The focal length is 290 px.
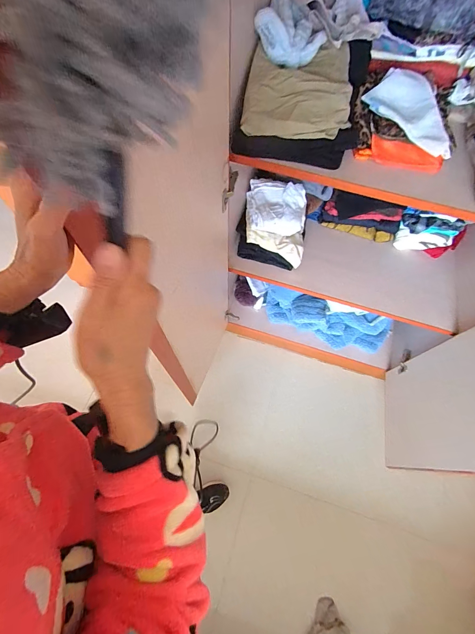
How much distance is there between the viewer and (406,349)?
1263 mm

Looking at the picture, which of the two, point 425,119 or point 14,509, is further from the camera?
point 425,119

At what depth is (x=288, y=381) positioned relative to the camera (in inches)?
59.48

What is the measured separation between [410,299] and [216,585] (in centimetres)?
144.1

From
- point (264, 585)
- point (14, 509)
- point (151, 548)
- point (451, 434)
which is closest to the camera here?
point (14, 509)

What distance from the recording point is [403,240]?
109.5cm

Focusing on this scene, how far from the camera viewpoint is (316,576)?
3.768 feet

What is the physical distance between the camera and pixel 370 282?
3.338 ft

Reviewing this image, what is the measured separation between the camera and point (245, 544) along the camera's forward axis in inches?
51.48

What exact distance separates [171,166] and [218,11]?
0.854ft

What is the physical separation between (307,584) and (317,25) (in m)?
1.783

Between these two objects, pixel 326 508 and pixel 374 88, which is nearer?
pixel 374 88

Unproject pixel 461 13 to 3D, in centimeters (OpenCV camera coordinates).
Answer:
(49.6, -67.1, 63.3)

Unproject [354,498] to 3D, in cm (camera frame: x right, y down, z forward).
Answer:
(51.5, 80.3, 126.4)

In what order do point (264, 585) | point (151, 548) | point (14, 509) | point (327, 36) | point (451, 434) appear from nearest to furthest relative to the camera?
1. point (14, 509)
2. point (151, 548)
3. point (327, 36)
4. point (451, 434)
5. point (264, 585)

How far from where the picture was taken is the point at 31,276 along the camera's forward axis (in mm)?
263

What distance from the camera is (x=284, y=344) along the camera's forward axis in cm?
148.6

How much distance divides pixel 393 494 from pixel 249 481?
2.083ft

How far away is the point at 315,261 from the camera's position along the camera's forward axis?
41.19 inches

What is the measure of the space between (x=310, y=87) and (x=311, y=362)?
1.184 metres

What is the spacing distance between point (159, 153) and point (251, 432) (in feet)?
4.302

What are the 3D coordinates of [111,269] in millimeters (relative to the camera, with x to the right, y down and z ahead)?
(-93, -35, 211)

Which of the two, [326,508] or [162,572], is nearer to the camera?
[162,572]
